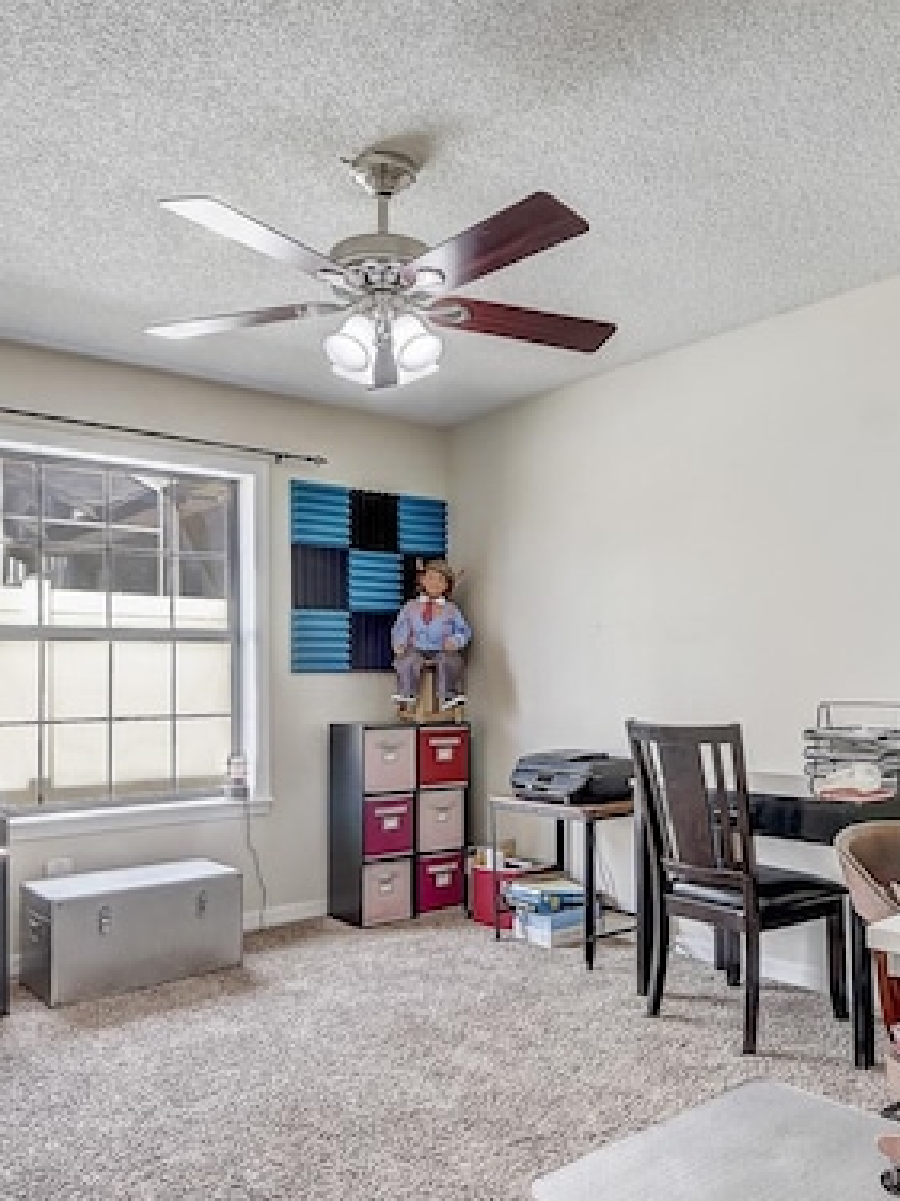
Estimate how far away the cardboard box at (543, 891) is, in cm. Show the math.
Opposite edges: (502, 893), (584, 894)
Real span ≈ 36.0 cm
Span in the image = sqrt((584 - 502)^2 + (894 - 893)^2) = 82 px
Focal length ≈ 960 px
Distance from the camera = focal length * real span / span in the image = 960 * 36.0 / 82 = 421.5 cm
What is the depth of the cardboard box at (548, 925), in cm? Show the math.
Opposite edges: (513, 930), (583, 926)
Real span ≈ 30.3 cm
Span in the image = sqrt((583 - 513)^2 + (930 - 926)^2) = 70 px
Distance from the camera = focal length * real span / span in the image = 960 * 30.3 / 70 = 415.5 cm
